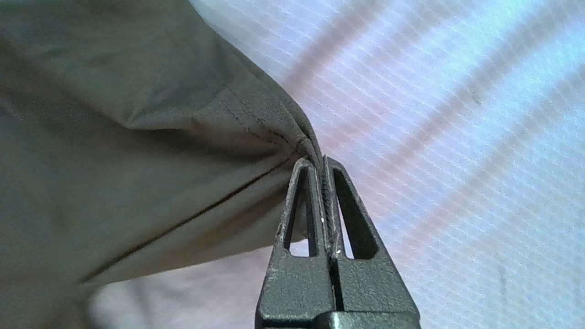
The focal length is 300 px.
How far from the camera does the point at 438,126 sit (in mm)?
201

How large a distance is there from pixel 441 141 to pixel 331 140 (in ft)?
0.25

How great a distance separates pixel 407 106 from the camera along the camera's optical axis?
0.651 ft

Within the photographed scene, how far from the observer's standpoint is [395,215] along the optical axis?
0.21m

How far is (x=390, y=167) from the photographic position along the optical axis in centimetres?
20.7

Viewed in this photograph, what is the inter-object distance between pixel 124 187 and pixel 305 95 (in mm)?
132

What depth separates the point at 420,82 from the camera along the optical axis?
0.639ft

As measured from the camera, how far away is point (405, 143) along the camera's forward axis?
0.669 ft

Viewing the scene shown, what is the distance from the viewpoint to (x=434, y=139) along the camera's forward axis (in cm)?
20.3

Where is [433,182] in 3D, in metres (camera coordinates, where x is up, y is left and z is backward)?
(-0.012, -0.099, -0.208)

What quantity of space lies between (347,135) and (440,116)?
64 millimetres

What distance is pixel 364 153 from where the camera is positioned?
0.672 feet

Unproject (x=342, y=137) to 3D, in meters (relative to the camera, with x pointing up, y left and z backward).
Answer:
(0.019, -0.033, -0.204)

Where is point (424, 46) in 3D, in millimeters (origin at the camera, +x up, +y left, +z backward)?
(77, -84, -189)

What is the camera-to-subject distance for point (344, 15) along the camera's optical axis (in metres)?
0.19
